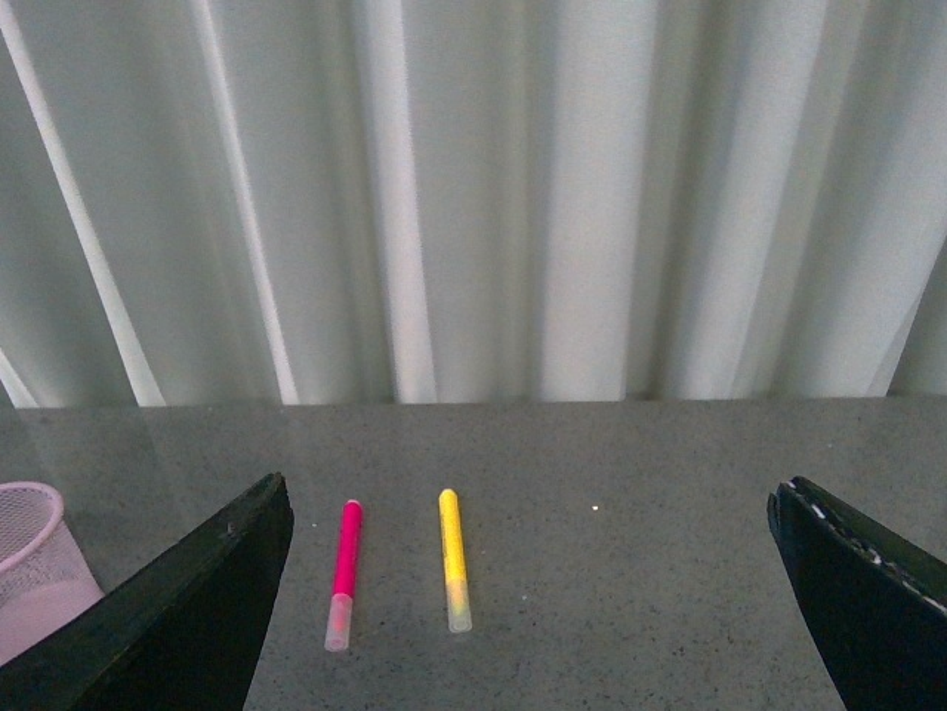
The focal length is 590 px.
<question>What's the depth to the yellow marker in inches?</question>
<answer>Close to 18.2 inches.</answer>
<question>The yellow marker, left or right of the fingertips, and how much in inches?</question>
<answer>Approximately 1.0 inches left.</answer>
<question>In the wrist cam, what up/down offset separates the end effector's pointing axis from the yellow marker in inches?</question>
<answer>11.1 inches down in the wrist view.</answer>
